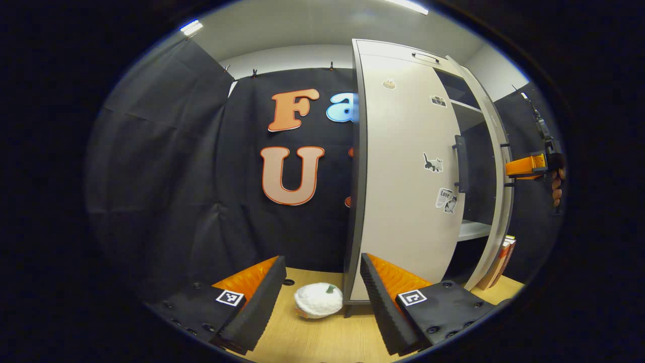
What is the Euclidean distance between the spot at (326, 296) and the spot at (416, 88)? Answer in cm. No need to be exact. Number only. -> 68
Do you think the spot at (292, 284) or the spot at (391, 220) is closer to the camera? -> spot at (391, 220)
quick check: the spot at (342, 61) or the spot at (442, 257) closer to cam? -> spot at (442, 257)
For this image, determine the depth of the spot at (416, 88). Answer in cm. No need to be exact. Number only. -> 31
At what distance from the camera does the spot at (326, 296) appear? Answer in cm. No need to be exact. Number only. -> 34
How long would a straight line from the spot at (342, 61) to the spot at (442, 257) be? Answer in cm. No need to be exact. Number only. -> 134
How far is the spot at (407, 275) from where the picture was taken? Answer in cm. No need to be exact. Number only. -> 9
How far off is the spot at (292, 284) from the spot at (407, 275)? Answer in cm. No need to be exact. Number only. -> 76
